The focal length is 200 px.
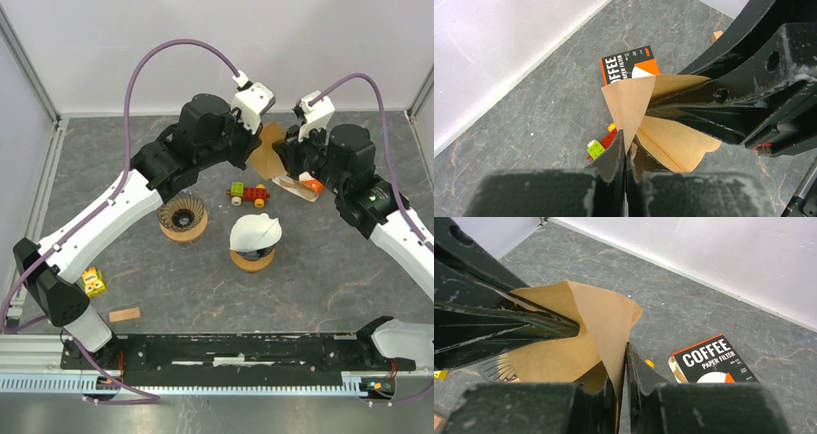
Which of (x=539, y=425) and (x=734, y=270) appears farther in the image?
(x=734, y=270)

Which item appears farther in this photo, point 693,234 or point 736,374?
point 693,234

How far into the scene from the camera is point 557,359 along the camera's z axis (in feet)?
0.465

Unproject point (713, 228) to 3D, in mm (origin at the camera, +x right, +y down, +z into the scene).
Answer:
(215, -237, 470)

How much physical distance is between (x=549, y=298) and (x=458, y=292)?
40mm

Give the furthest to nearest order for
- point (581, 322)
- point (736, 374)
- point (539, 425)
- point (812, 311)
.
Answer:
point (812, 311) → point (736, 374) → point (581, 322) → point (539, 425)

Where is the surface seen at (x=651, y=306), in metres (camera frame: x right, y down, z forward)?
(0.076, -0.054, 0.545)

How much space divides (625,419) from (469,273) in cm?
40.0

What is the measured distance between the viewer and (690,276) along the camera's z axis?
594mm

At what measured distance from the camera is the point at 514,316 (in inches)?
3.75

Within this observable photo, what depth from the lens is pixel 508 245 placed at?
0.728m

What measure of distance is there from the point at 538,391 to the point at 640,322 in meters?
0.493

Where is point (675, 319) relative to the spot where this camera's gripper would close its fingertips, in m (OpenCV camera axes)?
(0.139, -0.035, 0.374)

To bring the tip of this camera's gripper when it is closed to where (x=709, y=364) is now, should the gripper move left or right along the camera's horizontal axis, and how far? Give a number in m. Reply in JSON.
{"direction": "right", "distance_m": 0.178}

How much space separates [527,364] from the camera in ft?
0.466

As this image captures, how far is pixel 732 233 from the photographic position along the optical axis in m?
0.454

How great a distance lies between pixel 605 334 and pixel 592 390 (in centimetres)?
4.0

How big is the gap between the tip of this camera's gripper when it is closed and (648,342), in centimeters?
35.1

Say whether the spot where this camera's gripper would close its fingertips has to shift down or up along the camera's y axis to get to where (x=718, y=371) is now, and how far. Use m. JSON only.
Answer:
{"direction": "down", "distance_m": 0.075}

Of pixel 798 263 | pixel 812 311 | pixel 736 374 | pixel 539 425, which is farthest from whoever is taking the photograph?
pixel 812 311

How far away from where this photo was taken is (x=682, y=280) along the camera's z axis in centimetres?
58.5

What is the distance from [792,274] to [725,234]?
0.579ft

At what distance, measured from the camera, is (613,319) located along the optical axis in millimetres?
116

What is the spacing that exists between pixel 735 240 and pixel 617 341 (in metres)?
0.489

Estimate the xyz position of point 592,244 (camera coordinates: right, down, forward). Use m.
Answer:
(-0.113, -0.285, 0.679)

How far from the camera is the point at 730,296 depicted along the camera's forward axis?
22.13 inches

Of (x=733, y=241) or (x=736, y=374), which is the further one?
(x=733, y=241)
